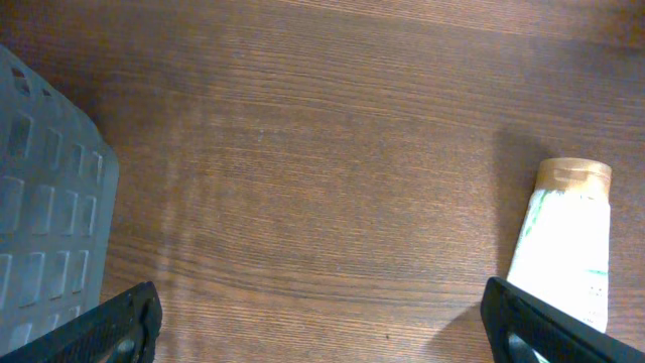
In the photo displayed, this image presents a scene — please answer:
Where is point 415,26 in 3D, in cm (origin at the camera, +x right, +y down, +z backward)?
(9.2, -15.5, -32.5)

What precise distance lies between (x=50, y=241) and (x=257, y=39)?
9.20 inches

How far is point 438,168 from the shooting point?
298 millimetres

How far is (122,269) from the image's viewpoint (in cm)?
26.9

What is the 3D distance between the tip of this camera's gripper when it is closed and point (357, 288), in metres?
0.19

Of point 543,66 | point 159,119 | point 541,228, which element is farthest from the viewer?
point 543,66

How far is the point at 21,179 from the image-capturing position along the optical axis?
0.17m

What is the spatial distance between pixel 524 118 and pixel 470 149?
0.214 feet

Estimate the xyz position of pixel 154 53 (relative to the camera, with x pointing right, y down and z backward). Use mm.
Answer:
(-160, -121, -308)

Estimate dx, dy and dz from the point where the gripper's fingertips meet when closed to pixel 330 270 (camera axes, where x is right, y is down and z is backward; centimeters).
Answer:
(0.6, 4.1, -18.1)

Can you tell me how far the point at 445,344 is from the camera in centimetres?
26.9

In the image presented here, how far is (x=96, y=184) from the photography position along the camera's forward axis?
248 millimetres

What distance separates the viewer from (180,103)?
0.30 metres

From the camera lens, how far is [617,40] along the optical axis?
33.2 centimetres

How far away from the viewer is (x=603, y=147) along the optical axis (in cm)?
30.9

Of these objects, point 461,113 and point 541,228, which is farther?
point 461,113

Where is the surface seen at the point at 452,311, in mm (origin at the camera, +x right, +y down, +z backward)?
(108, 109, -274)

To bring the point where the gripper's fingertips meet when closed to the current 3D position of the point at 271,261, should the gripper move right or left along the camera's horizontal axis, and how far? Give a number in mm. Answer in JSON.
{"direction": "left", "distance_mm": 43}

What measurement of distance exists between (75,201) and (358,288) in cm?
21.9

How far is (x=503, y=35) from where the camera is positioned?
0.33 meters

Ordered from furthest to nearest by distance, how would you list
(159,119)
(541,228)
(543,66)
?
(543,66) > (159,119) > (541,228)

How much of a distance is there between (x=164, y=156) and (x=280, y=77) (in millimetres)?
128

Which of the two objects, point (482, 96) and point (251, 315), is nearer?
point (251, 315)

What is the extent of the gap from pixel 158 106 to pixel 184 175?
0.233 ft

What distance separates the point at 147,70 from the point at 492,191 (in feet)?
1.11

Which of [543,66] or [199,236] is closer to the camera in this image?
[199,236]

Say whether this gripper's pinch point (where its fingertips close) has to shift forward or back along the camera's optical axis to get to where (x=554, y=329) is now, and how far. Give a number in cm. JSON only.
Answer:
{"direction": "back", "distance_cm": 2.7}
